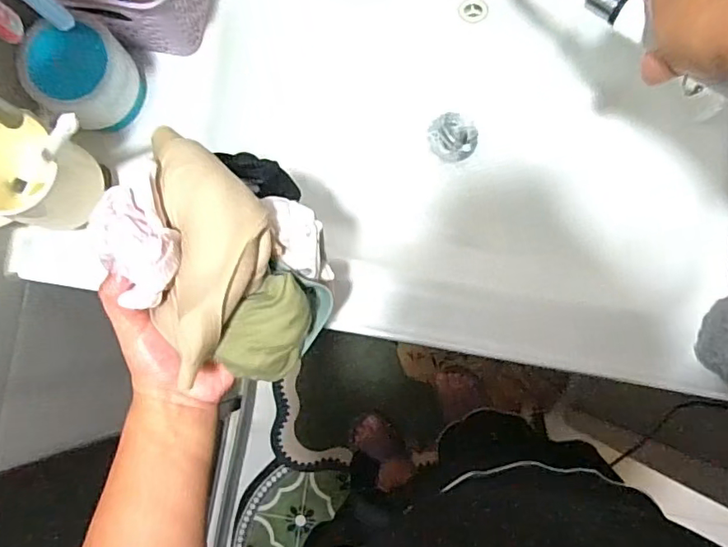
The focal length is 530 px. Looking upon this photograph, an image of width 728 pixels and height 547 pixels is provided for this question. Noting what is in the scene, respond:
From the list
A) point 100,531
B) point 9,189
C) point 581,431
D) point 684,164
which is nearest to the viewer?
point 100,531

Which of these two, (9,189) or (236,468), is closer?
(9,189)

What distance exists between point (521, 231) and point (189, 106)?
394mm

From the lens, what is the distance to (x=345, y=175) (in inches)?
26.04

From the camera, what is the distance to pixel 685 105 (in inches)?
21.61

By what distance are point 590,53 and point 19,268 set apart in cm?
63.2

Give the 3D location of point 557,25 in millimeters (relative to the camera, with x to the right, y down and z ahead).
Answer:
(206, -261, 581)

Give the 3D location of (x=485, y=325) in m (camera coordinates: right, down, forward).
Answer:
(0.118, 0.052, 0.505)

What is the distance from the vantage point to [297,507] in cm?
129.4

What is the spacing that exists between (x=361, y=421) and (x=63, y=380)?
31.17 inches

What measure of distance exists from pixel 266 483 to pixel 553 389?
0.747 metres

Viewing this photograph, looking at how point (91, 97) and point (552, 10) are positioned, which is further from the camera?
point (552, 10)

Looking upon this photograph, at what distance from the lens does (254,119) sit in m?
0.626

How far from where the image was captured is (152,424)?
34.8 cm

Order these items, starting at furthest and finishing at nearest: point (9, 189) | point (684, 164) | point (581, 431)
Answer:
point (581, 431) > point (684, 164) > point (9, 189)

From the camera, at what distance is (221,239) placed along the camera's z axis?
0.315m

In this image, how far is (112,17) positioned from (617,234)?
53.5 centimetres

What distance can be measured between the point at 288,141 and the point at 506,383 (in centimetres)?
87.0

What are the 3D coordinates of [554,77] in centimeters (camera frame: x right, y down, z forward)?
(22.4, -22.6, 63.6)

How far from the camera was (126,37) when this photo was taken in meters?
0.524

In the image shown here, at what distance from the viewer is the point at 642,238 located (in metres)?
0.559

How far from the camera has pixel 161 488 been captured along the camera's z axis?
324 millimetres

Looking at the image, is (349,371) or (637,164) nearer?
(637,164)
